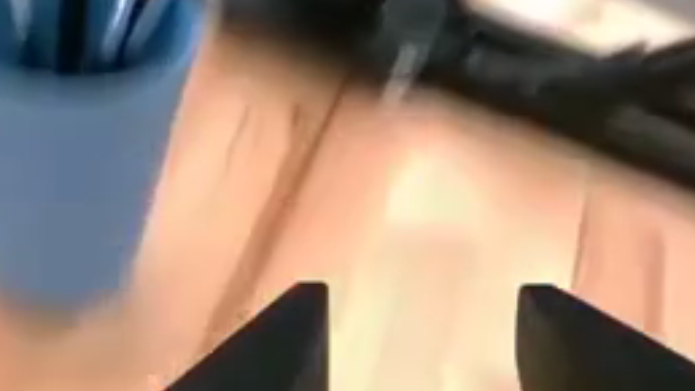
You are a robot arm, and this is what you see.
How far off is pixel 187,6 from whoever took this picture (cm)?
around 28 cm

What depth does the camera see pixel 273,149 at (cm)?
around 42 cm

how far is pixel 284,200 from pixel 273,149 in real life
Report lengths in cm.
around 3 cm

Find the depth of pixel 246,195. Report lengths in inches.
around 15 in

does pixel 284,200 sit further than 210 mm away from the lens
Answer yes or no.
yes

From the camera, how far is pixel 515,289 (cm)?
around 39 cm

